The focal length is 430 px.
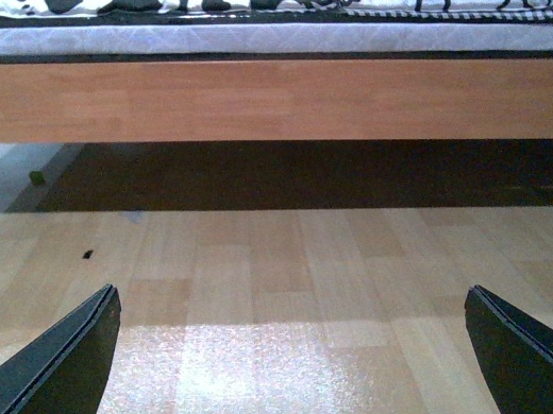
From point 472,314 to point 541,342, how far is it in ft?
0.07

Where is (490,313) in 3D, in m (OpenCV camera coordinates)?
(0.046, 0.023, 0.094)

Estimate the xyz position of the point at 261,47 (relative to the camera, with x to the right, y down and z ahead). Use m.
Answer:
(-0.032, -0.324, 0.854)

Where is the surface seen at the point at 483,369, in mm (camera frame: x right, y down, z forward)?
(46, 37, 97)

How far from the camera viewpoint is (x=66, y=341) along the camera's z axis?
0.08m

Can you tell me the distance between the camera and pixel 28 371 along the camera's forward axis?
0.229ft

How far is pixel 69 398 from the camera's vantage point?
0.08 meters

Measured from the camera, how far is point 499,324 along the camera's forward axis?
9.1cm

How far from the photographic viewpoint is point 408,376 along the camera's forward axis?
73.0cm

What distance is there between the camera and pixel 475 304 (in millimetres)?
100

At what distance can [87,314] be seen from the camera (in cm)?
8.5

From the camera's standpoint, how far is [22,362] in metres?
0.07

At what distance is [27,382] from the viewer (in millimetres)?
67
